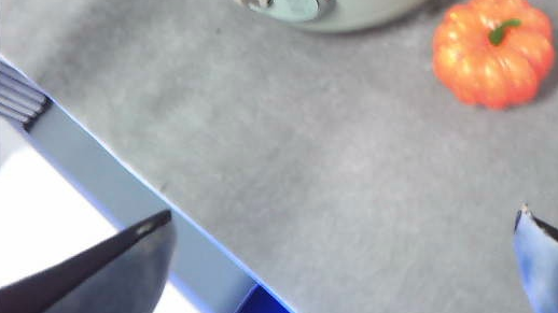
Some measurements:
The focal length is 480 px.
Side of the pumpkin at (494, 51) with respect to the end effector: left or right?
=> right
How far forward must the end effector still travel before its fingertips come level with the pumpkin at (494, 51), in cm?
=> around 20.9 cm
